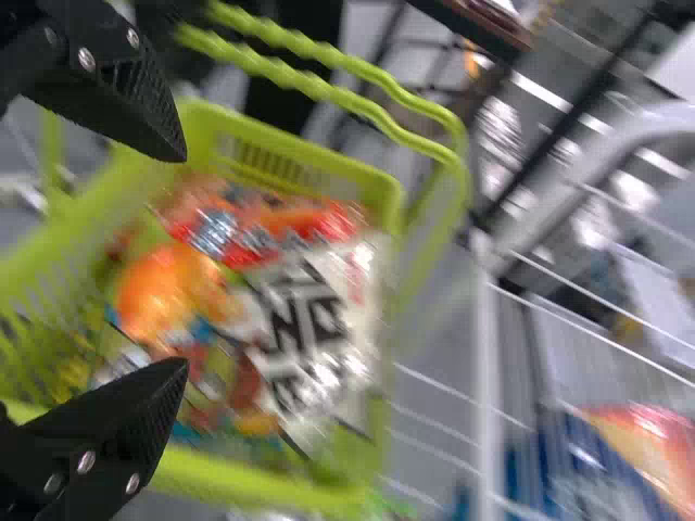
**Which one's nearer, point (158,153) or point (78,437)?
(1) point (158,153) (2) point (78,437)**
2

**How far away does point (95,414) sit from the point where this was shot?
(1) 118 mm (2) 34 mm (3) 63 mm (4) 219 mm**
1

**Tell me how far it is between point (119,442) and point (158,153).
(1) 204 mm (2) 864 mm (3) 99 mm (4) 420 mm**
3

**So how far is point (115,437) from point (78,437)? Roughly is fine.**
11 mm

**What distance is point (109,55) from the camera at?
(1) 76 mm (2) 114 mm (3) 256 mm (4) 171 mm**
2

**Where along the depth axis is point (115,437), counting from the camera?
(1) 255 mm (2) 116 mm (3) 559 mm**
2

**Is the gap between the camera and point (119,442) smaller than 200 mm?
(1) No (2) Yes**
2

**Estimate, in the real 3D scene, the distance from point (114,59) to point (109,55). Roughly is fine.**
2 mm

